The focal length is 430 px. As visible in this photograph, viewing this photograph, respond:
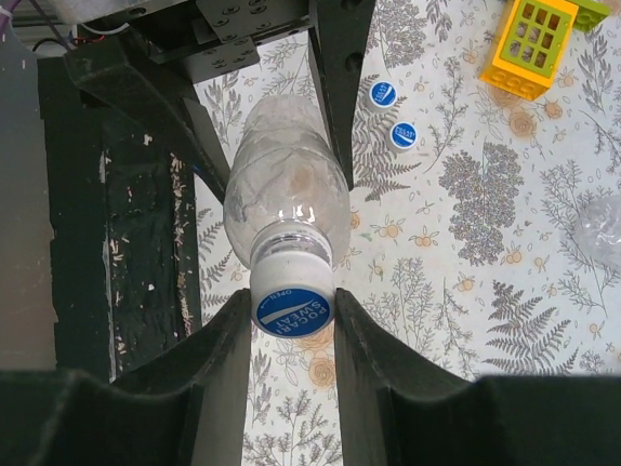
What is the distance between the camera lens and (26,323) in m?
0.399

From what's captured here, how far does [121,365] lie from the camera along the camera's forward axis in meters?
0.403

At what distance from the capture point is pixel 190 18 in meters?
0.170

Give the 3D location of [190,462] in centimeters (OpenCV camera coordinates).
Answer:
(-1.7, 3.3, 5.9)

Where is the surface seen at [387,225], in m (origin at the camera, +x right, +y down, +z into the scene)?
(0.078, -0.007, 0.435)

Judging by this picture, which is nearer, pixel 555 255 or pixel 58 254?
pixel 58 254

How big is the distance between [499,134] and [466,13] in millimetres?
138

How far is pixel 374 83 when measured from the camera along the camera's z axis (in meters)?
0.436

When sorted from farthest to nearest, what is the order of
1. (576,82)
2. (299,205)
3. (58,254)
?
(576,82)
(58,254)
(299,205)

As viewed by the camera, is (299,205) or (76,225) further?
(76,225)

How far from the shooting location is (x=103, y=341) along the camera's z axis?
40.2 centimetres

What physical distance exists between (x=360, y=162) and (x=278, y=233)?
0.297 m

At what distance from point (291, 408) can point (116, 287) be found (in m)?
0.209

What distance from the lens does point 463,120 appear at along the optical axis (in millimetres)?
454

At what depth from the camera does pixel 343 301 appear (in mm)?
128

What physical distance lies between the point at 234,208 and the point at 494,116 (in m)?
0.375

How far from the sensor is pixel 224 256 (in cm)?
41.9

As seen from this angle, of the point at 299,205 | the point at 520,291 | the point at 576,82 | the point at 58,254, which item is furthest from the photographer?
the point at 576,82

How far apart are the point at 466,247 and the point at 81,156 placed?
40.2cm

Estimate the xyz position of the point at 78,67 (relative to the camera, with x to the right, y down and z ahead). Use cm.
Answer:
(-7.7, -5.5, 13.9)

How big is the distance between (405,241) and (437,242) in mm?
34

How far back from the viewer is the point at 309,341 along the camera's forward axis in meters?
0.417
